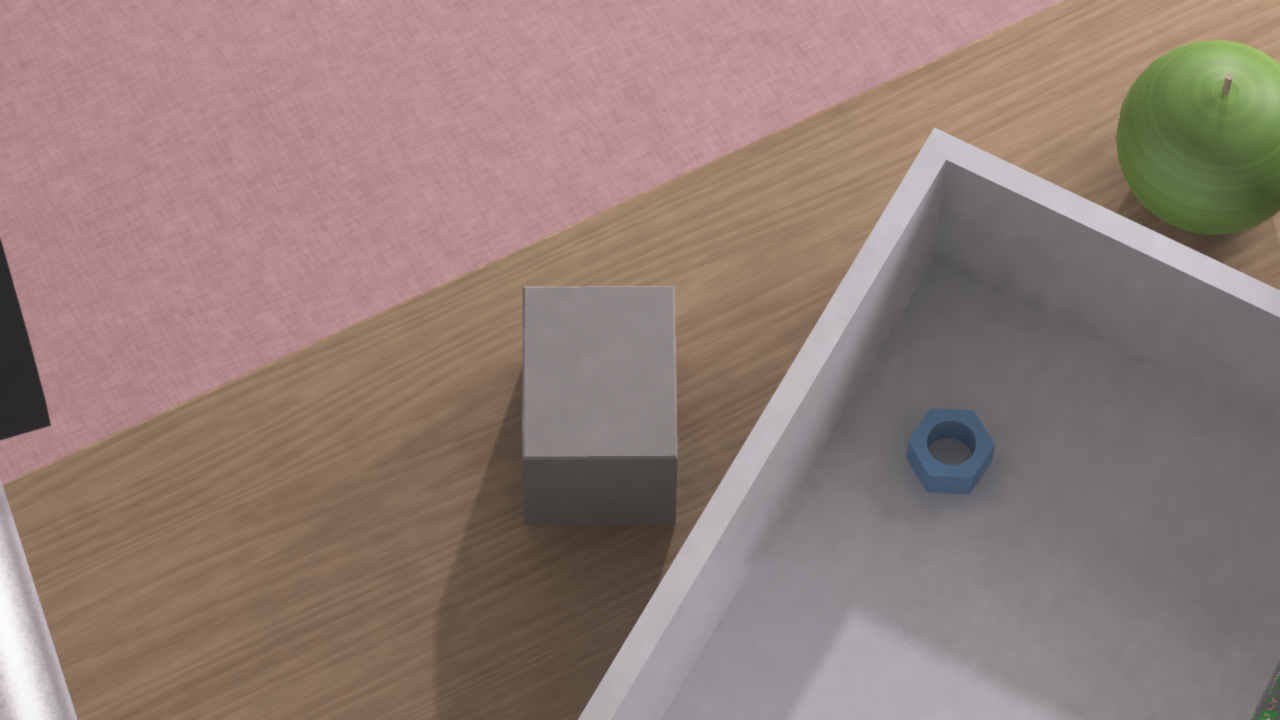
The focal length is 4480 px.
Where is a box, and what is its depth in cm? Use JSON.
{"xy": [599, 405], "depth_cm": 149.2}
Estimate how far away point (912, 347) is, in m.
1.559
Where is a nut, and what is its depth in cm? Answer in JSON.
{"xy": [956, 429], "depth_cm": 153.6}
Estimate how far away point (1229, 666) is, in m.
1.505
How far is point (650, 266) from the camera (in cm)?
157.6
